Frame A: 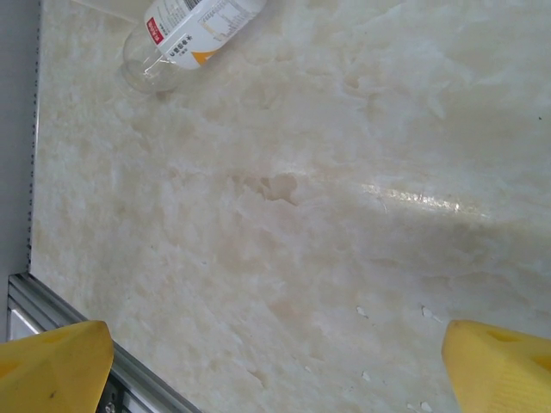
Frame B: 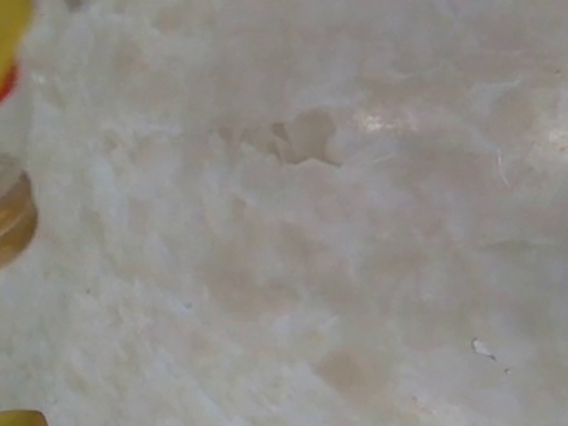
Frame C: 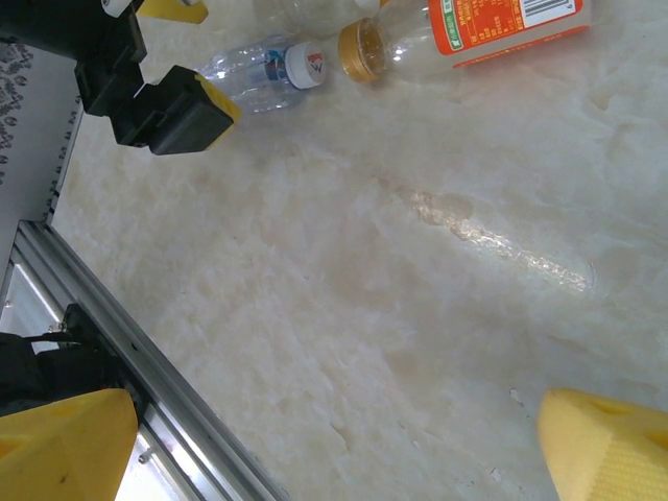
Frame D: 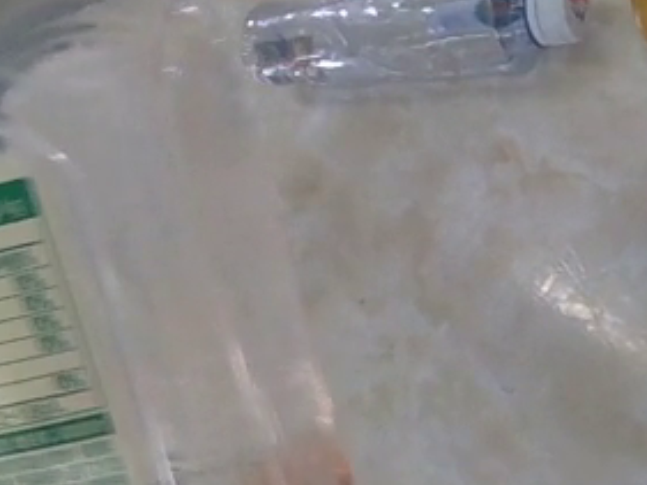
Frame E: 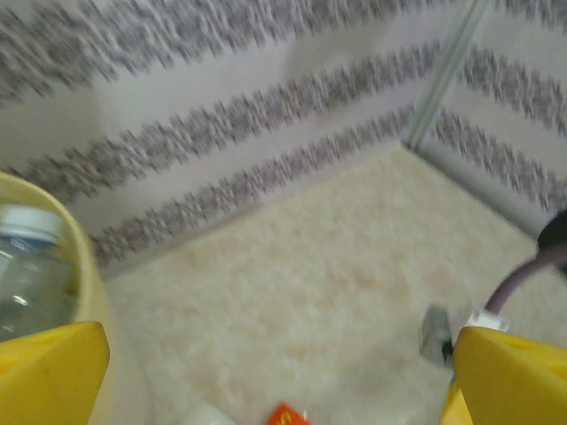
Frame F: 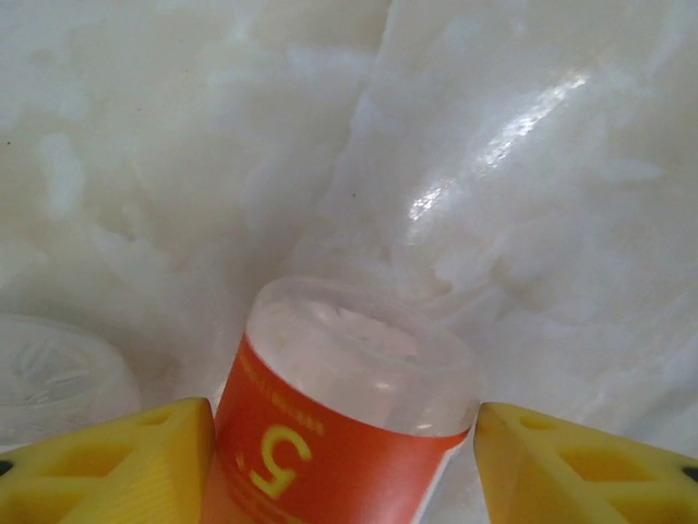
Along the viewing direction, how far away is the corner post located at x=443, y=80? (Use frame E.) ~69.5 cm.
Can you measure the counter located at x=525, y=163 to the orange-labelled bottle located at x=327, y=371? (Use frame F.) ~9.0 cm.
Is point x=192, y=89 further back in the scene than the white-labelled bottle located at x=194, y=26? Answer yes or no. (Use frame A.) Yes.
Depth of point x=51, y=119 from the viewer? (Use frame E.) ~33.6 cm.
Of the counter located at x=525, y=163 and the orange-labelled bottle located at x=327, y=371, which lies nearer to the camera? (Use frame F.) The orange-labelled bottle.
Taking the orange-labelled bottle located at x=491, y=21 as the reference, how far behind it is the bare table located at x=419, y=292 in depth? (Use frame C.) ~7.2 cm.
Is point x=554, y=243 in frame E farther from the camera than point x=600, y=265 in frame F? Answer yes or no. Yes.
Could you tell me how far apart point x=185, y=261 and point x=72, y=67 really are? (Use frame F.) ~6.8 cm.
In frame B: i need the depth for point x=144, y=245 ~41.9 cm.
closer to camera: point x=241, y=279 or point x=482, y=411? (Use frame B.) Point x=482, y=411.
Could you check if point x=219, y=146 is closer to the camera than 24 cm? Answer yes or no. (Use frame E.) No.
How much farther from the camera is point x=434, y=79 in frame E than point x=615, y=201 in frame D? 32.2 cm.
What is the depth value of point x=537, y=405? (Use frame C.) ~25.3 cm.
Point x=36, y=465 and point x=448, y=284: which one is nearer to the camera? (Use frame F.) Point x=36, y=465.
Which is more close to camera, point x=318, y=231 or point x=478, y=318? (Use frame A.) Point x=478, y=318.
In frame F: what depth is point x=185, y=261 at ~13.7 cm.
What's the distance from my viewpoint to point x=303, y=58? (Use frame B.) ~32.8 cm.
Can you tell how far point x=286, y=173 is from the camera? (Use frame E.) ~63.1 cm.
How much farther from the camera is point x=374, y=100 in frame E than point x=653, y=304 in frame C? 42.1 cm.
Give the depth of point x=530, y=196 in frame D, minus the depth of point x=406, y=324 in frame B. 9.8 cm.
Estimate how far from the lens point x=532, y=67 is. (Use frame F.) ~12.3 cm.
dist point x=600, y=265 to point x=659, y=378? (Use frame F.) ~4.2 cm.
